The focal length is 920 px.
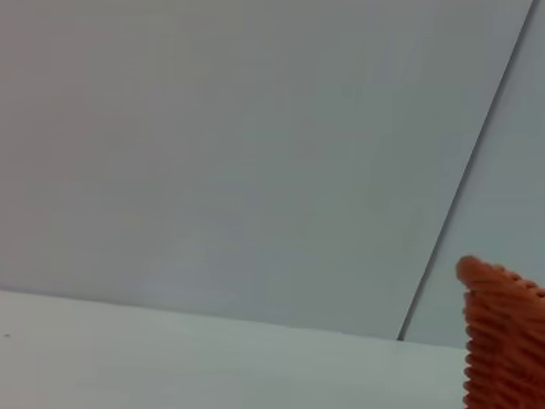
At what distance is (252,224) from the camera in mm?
557

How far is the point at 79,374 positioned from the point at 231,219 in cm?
13.8

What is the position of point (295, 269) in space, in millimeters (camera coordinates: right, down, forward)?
(14, 41, 580)

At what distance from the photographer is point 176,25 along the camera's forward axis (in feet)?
1.631

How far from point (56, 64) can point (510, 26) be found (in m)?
0.265

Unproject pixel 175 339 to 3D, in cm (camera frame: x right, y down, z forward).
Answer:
(-5.6, 7.8, 53.1)

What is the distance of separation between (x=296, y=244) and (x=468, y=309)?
203 mm

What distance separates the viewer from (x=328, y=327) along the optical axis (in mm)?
609

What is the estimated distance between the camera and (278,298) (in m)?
0.585

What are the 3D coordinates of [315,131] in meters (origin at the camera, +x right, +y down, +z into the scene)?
(0.025, -0.043, 0.546)

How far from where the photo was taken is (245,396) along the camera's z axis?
49.1cm

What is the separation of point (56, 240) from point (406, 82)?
0.725 feet

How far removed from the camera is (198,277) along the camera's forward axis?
56.0 centimetres

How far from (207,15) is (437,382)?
10.74 inches

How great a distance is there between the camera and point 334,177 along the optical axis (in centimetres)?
56.2

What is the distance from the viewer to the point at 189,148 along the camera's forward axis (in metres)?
0.526

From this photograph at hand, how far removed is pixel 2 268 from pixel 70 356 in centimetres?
7.6

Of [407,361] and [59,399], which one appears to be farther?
[407,361]

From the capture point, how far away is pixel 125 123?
509 millimetres
